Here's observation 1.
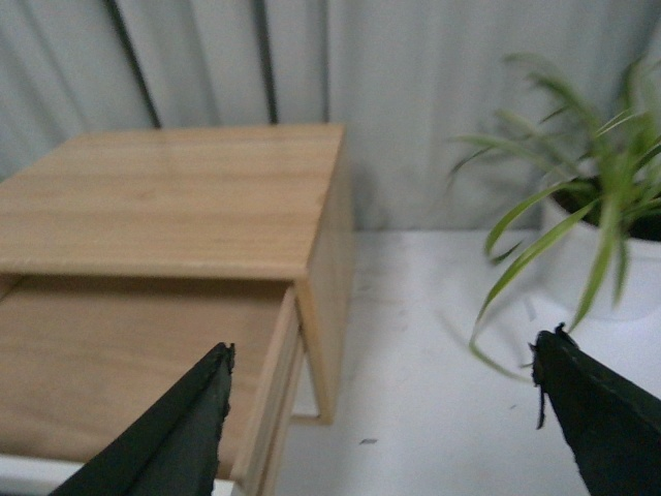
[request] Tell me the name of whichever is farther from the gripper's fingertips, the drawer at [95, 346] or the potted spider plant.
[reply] potted spider plant
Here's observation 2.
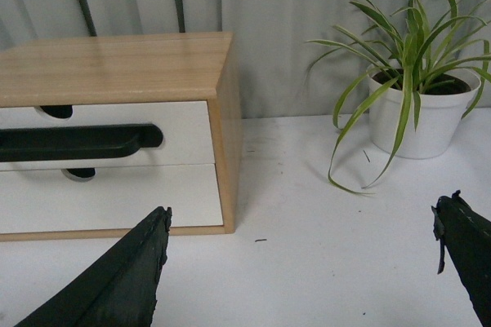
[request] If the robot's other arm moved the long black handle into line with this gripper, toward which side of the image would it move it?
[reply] right
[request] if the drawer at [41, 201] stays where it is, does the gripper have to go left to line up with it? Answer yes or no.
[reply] yes
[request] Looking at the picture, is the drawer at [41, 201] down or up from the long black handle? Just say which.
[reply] down
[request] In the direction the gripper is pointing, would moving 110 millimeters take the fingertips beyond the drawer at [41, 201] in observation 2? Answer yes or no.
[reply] no
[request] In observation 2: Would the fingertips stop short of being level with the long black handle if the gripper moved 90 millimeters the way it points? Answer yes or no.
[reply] yes
